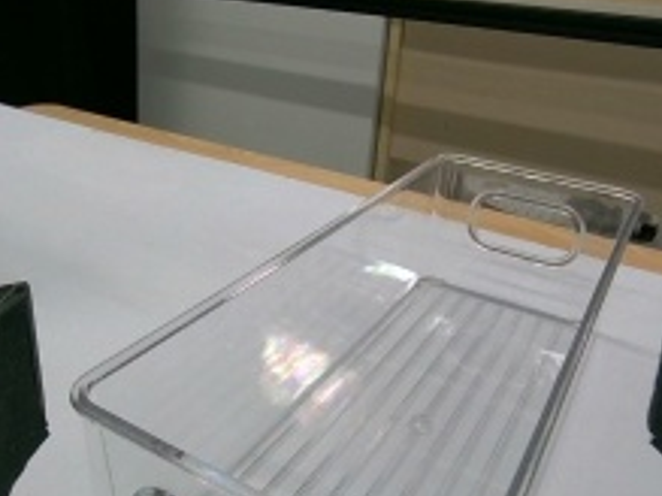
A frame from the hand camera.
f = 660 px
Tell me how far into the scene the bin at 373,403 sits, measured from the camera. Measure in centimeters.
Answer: approximately 26.7 cm
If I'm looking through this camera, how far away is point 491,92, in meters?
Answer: approximately 1.465 m
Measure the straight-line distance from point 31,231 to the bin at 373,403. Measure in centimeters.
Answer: approximately 24.8 cm
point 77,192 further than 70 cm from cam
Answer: no
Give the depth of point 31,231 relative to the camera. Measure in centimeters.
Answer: approximately 39.2 cm
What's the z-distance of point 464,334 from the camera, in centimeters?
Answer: approximately 32.1 cm
